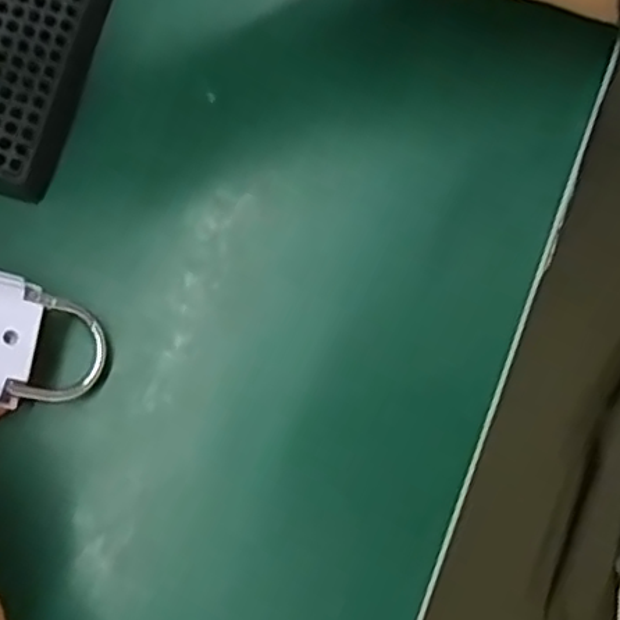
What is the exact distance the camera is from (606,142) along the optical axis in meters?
0.52

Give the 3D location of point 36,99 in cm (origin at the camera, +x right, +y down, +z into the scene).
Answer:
(-9.5, -7.3, 25.5)

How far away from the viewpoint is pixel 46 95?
25.7cm

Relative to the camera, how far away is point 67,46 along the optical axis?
25.9cm

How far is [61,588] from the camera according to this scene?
0.801 ft

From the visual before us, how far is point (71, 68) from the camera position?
0.26 metres

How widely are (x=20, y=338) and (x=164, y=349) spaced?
5.4cm

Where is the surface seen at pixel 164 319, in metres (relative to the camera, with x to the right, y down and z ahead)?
(-0.051, 0.003, 0.263)

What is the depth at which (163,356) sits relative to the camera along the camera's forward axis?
0.859 feet

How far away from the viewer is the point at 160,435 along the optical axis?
26.5cm

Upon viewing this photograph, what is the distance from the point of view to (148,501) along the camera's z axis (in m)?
0.27

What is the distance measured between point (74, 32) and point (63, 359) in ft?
0.38

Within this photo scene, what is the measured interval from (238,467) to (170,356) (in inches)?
2.26

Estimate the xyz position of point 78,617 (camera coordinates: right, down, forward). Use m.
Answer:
(-0.075, 0.099, 0.246)

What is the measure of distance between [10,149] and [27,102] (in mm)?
18

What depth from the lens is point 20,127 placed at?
0.831ft
